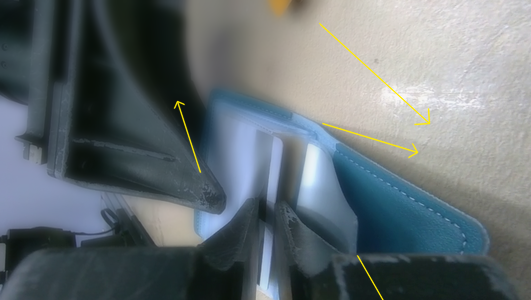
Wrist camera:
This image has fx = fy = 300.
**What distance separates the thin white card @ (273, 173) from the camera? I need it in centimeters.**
Looks like 13.3 cm.

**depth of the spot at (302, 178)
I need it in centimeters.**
About 12.9 cm.

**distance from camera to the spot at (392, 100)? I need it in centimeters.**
Around 10.7 cm.

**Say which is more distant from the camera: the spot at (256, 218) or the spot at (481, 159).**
Farther: the spot at (256, 218)

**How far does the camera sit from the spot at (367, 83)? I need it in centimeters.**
The spot at (367, 83) sits about 11.5 cm away.

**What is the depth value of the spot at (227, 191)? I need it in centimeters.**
About 16.7 cm from the camera.

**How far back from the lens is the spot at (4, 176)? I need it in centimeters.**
It's about 56.8 cm away.

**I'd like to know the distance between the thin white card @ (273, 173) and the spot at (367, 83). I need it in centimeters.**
Close to 5.4 cm.

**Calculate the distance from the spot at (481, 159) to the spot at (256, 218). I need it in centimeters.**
Looks like 8.2 cm.

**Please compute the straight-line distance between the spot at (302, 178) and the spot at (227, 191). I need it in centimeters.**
Approximately 5.4 cm.

